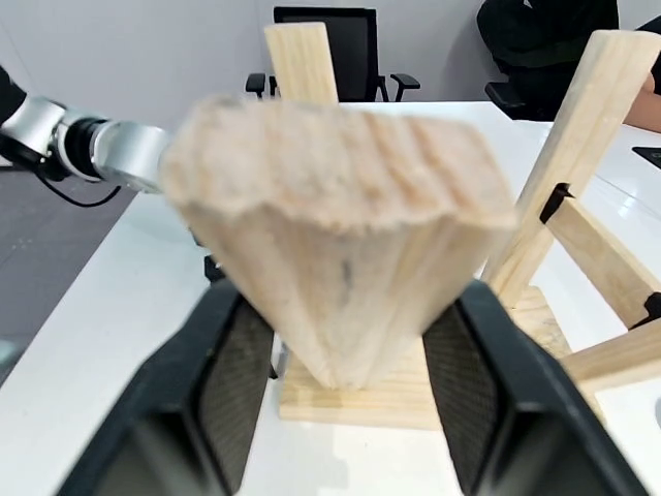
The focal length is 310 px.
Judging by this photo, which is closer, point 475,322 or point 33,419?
point 475,322

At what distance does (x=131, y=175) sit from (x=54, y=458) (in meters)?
0.226

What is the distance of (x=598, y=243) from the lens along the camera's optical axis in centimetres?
18.9

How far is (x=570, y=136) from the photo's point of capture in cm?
19.4

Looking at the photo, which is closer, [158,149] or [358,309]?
[358,309]

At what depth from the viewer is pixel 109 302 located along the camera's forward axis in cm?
31.8

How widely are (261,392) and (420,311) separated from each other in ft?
0.147

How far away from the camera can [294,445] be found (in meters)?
0.229

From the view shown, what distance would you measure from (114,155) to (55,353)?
0.602 ft

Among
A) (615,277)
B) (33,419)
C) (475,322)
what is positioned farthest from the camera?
(33,419)

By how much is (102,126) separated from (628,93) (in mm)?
392

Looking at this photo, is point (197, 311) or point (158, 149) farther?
point (158, 149)

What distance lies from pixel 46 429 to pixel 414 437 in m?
0.279

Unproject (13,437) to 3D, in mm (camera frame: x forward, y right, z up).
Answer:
(229, -241, -131)

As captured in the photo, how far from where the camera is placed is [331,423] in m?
0.240

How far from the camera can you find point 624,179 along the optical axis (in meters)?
0.520

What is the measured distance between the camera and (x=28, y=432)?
9.16 inches

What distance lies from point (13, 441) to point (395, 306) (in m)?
0.324

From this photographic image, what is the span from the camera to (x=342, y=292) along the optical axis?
6.2cm

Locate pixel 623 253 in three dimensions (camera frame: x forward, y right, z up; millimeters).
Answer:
(177, 164, 6)

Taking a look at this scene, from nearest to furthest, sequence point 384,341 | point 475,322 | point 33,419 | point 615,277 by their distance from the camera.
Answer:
point 475,322, point 384,341, point 615,277, point 33,419

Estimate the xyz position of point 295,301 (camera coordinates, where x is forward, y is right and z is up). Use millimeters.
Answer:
(65, -8, -8)

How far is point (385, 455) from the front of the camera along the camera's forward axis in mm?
226
